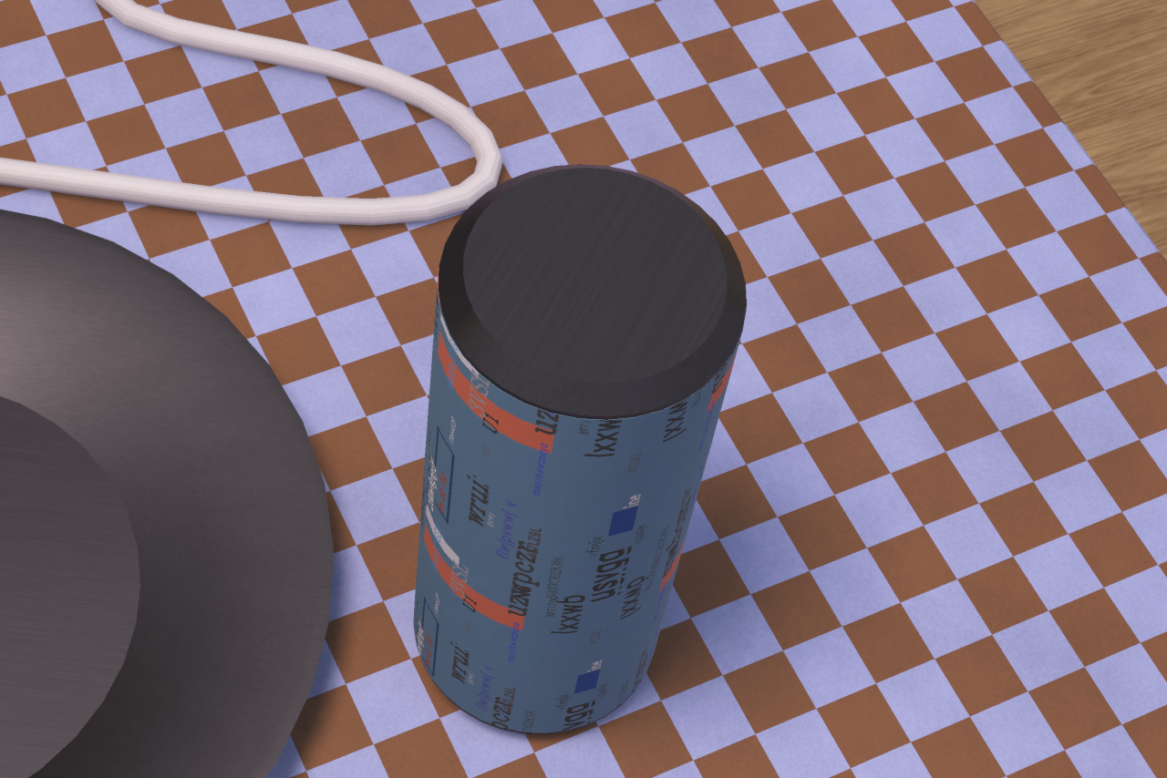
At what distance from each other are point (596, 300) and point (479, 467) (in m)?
0.040

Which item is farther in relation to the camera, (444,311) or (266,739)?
(266,739)

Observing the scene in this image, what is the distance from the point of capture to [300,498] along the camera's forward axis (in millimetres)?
482

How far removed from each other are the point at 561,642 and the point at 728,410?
108mm

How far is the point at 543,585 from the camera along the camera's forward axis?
1.358 feet

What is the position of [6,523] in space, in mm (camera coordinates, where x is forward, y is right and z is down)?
(485, -126, 29)

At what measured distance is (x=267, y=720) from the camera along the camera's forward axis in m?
0.453

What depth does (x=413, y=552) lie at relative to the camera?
495 millimetres

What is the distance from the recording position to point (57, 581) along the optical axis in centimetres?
47.8

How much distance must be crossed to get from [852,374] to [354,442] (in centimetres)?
12.1

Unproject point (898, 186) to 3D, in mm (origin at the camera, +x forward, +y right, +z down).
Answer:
(567, 80, -52)

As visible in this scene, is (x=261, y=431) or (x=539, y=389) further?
(x=261, y=431)

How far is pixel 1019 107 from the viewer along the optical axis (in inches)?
23.04

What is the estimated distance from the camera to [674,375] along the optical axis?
0.367 meters

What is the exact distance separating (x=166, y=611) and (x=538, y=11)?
20.2 cm

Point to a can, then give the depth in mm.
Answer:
[567,437], 371 mm

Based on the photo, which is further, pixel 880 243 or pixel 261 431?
pixel 880 243

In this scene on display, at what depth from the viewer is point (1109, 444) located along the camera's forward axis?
529mm
